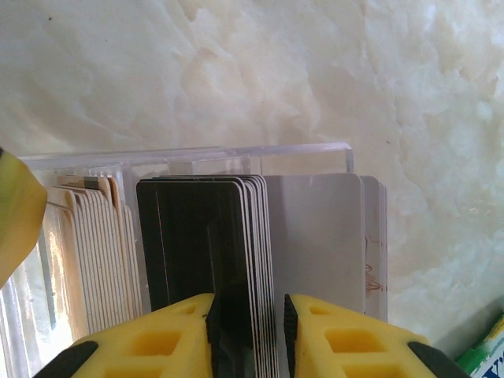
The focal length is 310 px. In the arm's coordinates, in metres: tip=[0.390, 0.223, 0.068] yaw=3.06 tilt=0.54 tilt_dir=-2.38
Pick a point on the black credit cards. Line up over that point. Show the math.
Black credit cards: at (189, 244)
Going straight down, the gripper lands at: (254, 309)
Offset right in the picture: about -0.017 m
Offset up in the picture: about 0.020 m
Picture right, in the arm's axes = (cos(yaw), sin(yaw)) = (cos(3.06), sin(3.06)) = (-0.997, 0.082)
Picture up, in the arm's axes = (-sin(yaw), cos(yaw)) = (-0.082, -0.997)
Move = offset right * picture right + offset up * picture up = -0.017 * (-0.997, 0.082) + 0.020 * (-0.082, -0.997) = (0.015, -0.021) m
Goal = tip + move = (0.390, 0.223) + (0.015, -0.021) = (0.405, 0.202) m
Distance to move = sqrt(0.015^2 + (-0.021)^2) = 0.026 m
Lined up before the move (within 0.02 m)? 0.026 >= 0.02, so no
